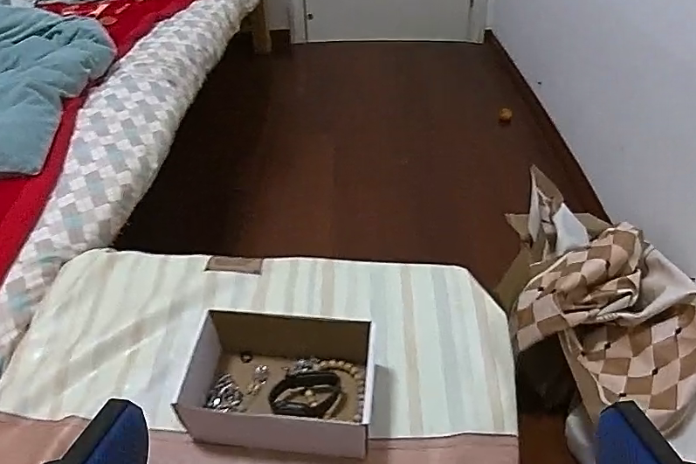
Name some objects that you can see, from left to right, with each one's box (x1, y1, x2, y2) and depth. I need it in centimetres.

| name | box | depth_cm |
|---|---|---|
| cardboard box | [174, 310, 376, 459] | 57.5 |
| silver jewelry | [204, 373, 245, 412] | 54.1 |
| black bracelet | [267, 371, 344, 419] | 55.5 |
| white tissue | [553, 204, 590, 255] | 109.5 |

